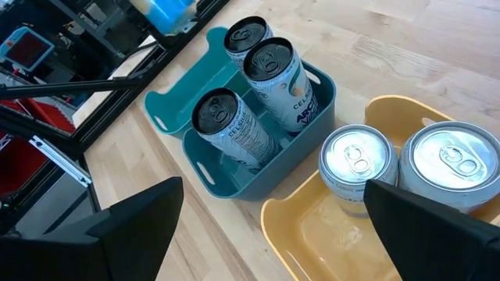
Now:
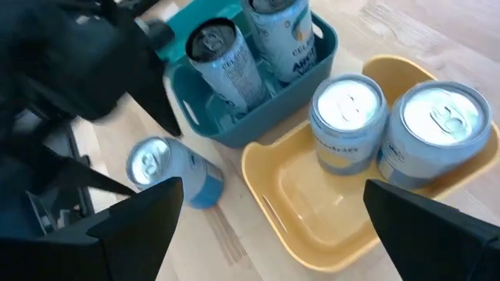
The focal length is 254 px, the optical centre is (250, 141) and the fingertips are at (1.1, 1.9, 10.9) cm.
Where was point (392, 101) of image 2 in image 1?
[400, 143]
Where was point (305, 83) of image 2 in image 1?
[311, 131]
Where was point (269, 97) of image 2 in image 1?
[278, 149]
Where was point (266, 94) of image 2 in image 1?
[275, 146]
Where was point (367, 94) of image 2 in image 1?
[373, 144]
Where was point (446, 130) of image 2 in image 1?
[461, 174]
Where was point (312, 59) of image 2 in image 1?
[314, 108]
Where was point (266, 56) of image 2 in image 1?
[269, 109]
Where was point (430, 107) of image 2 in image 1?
[439, 151]
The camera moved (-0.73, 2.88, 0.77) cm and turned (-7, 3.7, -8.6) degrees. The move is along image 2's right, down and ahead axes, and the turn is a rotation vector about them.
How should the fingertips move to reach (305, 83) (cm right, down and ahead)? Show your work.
Match in image 1: (311, 131)
Lens distortion: small
Corrected for the turn = (311, 131) rotated by (7, -3.7, 8.6) degrees = (298, 108)
Shift in y = 108 - 83 = 25 px
Pixels from centre = 108 - 141 = -33 px
Depth = (focal length · move down - pixels from centre · move ahead) / shift = (254 · 2.88 - (-33) · 0.77) / 25 = (731.52 - (-25.41)) / 25 = 756.93 / 25 = 30.3 cm
Right of the camera = (x - centre x) · depth / focal length = (305 - 250) · 30.3 / 254 = 6.6 cm
Down from the camera = (y - centre y) · depth / focal length = (83 - 141) · 30.3 / 254 = -6.9 cm
From the fingertips = (right, down, depth) - fingertips = (6.6, -6.9, 30.3) - (1.1, 1.9, 10.9) = (5.5, -8.8, 19.4) cm
Would closing now pinch that exact spot? no
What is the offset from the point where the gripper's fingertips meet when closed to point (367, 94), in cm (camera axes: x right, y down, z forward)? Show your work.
Match in image 1: (373, 144)
Lens distortion: small
Corrected for the turn = (373, 144) rotated by (7, -3.7, 8.6) degrees = (354, 130)
Shift in y = 130 - 94 = 36 px
Pixels from centre = 130 - 141 = -11 px
Depth = (focal length · move down - pixels from centre · move ahead) / shift = (254 · 2.88 - (-11) · 0.77) / 36 = (731.52 - (-8.47)) / 36 = 739.99 / 36 = 20.6 cm
Right of the camera = (x - centre x) · depth / focal length = (367 - 250) · 20.6 / 254 = 9.5 cm
Down from the camera = (y - centre y) · depth / focal length = (94 - 141) · 20.6 / 254 = -3.8 cm
From the fingertips = (right, down, depth) - fingertips = (9.5, -3.8, 20.6) - (1.1, 1.9, 10.9) = (8.4, -5.7, 9.7) cm
Would closing now pinch that exact spot? no
